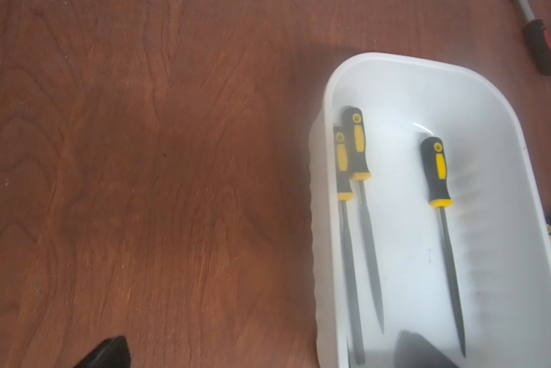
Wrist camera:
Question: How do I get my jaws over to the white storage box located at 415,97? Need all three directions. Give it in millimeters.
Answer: That's 141 mm to the right, 27 mm up and 216 mm forward.

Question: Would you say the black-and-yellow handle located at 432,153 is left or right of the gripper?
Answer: Right, that's it.

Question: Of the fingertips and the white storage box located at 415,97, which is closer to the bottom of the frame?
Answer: The fingertips are nearer the bottom of the frame than the white storage box located at 415,97.

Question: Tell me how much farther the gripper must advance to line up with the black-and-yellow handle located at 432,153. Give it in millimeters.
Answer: 187 mm forward.

